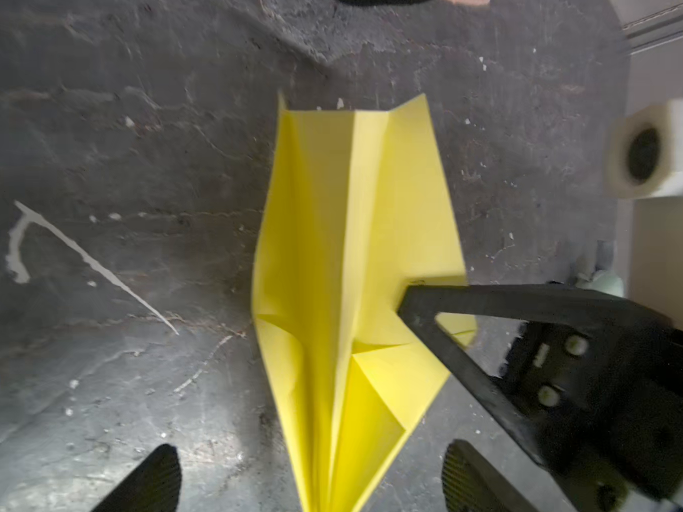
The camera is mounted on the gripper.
Question: Which horizontal and vertical shift centers the end effector on the yellow paper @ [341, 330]? In mm, please.
Answer: 13 mm right, then 8 mm up

Question: After a 30 mm push forward along its pointing axis, is the end effector still shy of the yellow paper? Return a boolean.
Answer: true

